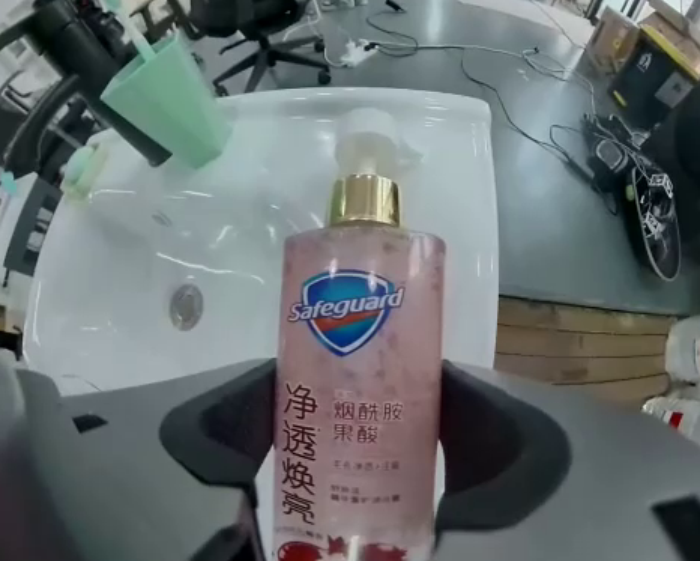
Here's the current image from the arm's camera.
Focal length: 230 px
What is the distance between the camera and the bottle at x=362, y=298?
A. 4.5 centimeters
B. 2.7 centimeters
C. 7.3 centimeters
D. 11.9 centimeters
C

